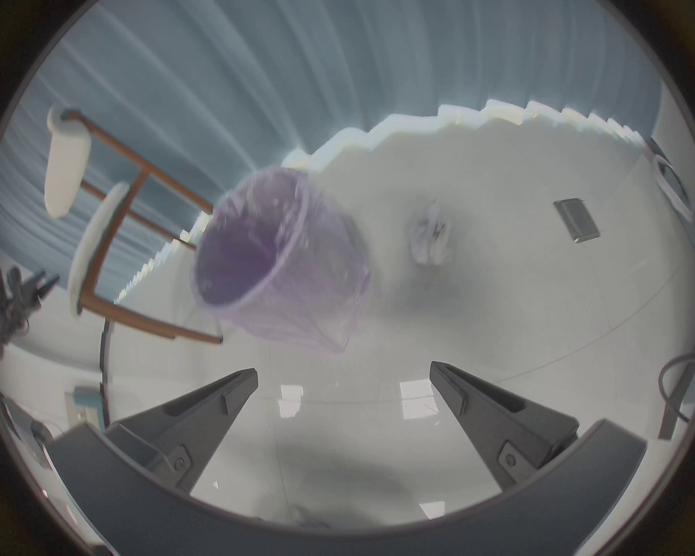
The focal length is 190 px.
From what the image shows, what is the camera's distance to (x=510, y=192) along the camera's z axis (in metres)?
0.341

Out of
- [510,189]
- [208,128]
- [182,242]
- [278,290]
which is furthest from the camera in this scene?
[182,242]

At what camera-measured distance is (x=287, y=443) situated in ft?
1.110

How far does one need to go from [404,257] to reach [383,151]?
15.24 inches

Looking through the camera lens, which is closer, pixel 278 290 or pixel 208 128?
pixel 278 290

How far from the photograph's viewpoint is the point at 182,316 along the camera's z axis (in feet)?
2.085

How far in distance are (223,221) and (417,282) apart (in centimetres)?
38.6

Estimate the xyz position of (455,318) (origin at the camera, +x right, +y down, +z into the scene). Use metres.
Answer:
(0.203, 0.075, 0.316)

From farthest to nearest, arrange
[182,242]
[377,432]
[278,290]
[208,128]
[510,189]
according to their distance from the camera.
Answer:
[182,242] → [208,128] → [510,189] → [377,432] → [278,290]

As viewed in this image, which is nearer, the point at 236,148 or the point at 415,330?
the point at 415,330

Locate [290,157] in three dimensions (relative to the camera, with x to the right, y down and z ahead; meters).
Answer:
(-0.229, -0.488, 0.654)

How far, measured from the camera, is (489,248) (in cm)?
32.9

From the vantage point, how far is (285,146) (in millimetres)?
610

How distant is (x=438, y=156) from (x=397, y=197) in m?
0.196

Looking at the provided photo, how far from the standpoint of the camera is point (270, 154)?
0.591 meters

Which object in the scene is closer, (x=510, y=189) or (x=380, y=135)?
(x=510, y=189)

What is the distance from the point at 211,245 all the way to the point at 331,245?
0.706 ft

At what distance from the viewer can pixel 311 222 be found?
19.0 cm

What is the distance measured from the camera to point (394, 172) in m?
0.479

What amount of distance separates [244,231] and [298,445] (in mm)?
470

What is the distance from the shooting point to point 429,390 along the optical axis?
0.292m

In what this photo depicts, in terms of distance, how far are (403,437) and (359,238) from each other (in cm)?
43.9

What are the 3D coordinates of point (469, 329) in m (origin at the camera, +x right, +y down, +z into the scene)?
(0.227, 0.095, 0.300)
